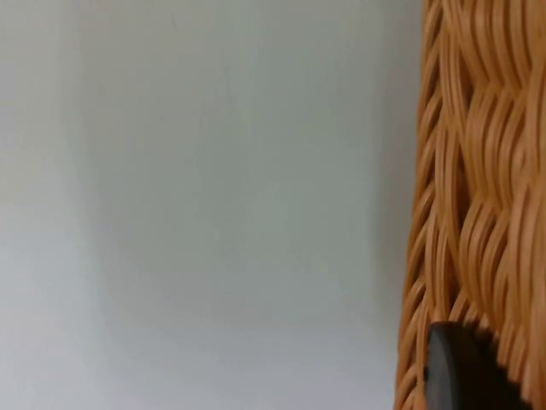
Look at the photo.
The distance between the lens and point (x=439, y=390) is 114 mm.
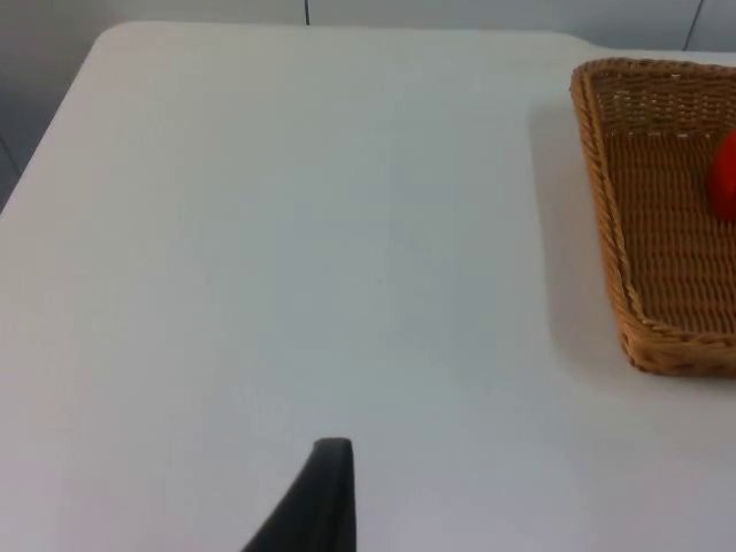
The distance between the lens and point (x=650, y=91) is 603 mm.
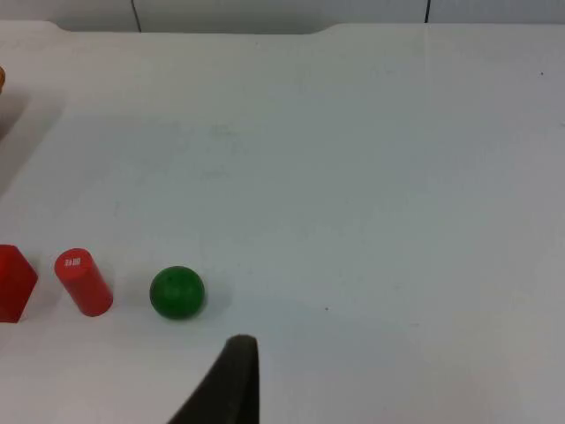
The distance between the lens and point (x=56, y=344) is 437 mm.
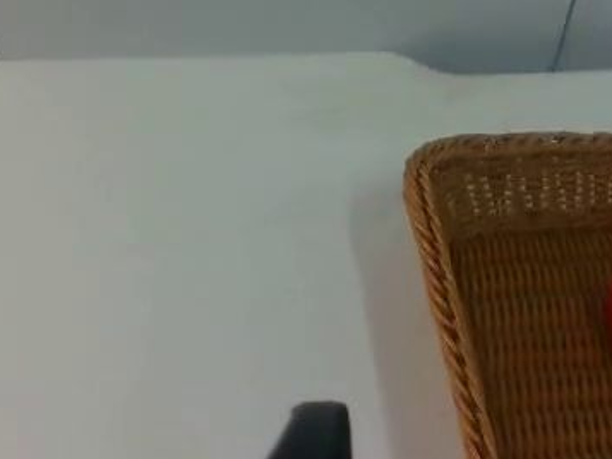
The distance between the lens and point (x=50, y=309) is 579 mm.
